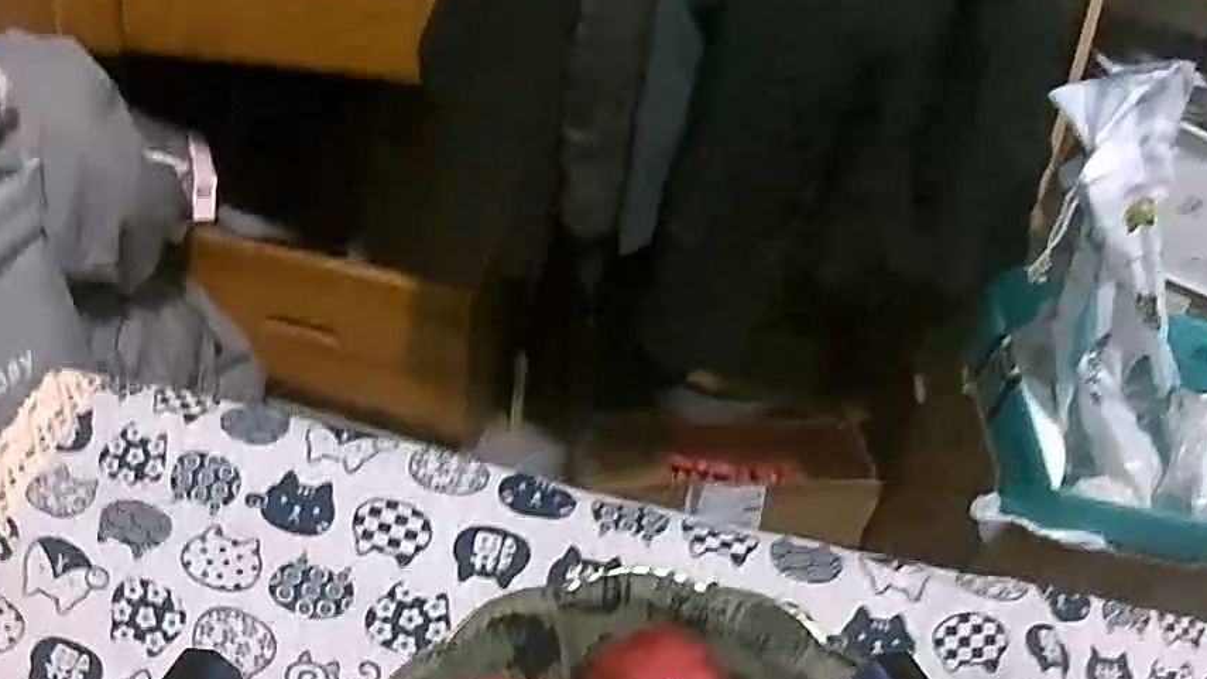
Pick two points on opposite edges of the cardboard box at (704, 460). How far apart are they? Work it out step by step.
Actual span ≈ 30.0 cm
Edge pixels: (583, 440), (880, 489)
Apparent span = √((880 - 583)² + (489 - 440)²) = 301 px
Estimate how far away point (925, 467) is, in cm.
71.5
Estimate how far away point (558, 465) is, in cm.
95.6
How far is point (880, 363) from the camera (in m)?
0.865
